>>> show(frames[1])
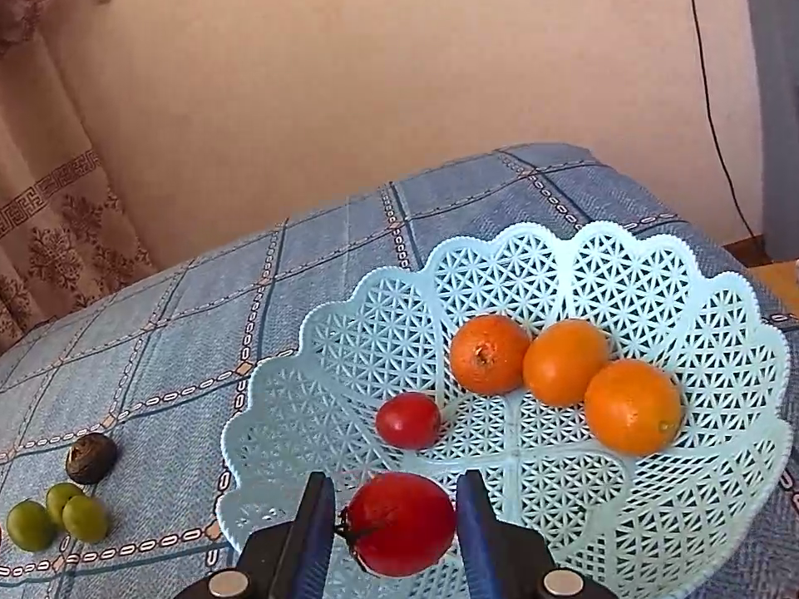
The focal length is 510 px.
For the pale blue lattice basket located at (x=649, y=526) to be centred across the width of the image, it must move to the left.
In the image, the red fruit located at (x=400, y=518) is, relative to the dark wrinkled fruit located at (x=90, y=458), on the right.
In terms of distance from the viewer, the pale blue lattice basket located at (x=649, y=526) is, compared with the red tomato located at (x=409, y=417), closer.
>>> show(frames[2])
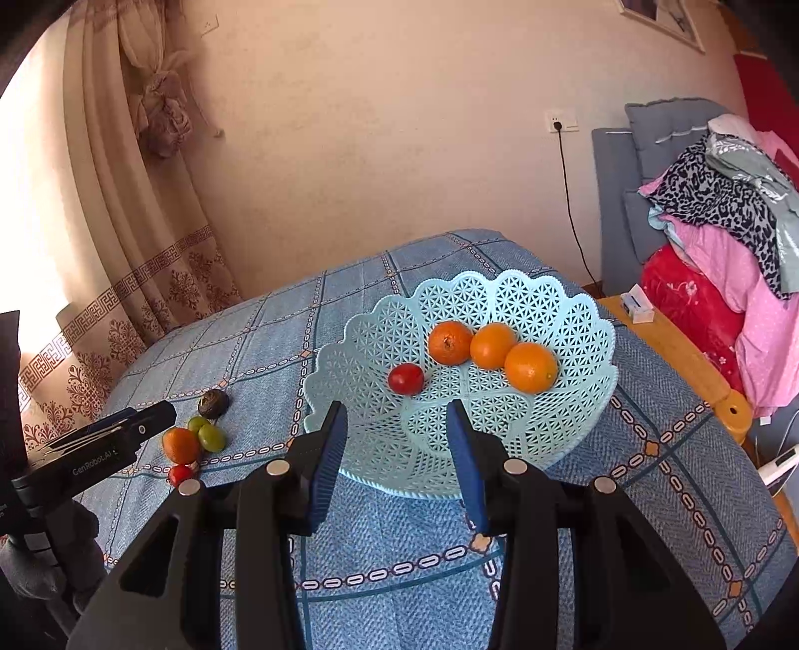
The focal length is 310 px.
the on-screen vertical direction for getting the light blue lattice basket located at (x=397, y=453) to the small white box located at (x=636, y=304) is up
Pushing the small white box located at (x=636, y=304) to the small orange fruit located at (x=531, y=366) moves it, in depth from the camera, closer
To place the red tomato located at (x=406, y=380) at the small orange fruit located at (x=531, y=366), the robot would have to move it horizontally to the right in the image.
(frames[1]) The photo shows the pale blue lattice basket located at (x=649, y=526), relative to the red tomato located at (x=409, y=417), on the right.
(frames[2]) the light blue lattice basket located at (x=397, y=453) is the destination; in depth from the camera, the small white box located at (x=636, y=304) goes closer
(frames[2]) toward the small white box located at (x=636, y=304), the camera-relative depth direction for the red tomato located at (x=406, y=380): farther
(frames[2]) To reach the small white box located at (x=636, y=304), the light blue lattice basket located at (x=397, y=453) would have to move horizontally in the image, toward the right.
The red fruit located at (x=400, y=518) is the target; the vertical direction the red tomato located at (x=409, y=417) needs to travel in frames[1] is down.
